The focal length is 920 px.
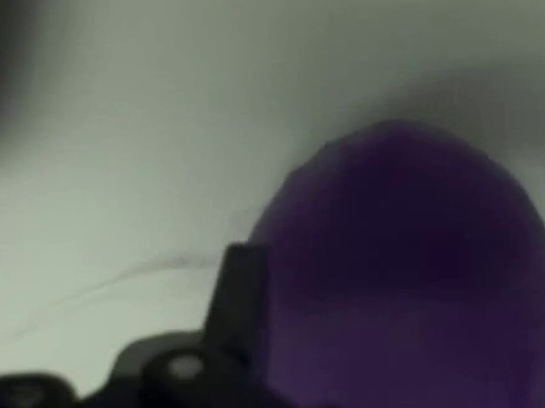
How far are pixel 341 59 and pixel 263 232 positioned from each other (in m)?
0.05

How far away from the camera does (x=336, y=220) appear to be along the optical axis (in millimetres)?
184

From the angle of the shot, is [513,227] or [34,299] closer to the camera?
[513,227]

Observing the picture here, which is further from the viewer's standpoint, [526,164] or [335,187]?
[526,164]

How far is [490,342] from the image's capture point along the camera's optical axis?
0.585 feet

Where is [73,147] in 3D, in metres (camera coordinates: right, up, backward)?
(-0.048, 0.014, -0.228)

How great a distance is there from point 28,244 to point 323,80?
8.5 cm

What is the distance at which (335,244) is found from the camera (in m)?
0.18

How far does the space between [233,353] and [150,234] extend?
0.355 ft

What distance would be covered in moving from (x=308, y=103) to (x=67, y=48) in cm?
5.9

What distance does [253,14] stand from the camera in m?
0.21

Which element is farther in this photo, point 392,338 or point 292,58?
point 292,58

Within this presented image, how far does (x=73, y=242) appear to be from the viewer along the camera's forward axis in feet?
0.77

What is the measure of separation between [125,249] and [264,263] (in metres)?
0.09

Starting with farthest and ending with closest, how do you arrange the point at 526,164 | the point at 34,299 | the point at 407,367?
the point at 34,299 > the point at 526,164 > the point at 407,367

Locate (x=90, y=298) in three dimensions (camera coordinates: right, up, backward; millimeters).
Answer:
(-46, -24, -238)

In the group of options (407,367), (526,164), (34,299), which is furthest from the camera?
(34,299)

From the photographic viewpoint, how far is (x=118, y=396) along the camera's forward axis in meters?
0.12

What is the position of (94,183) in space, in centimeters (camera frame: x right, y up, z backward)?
(-4.4, 0.5, -23.0)

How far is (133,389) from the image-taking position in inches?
4.67

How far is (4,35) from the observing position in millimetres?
224

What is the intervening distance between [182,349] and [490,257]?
0.271 feet

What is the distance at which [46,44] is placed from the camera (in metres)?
0.22
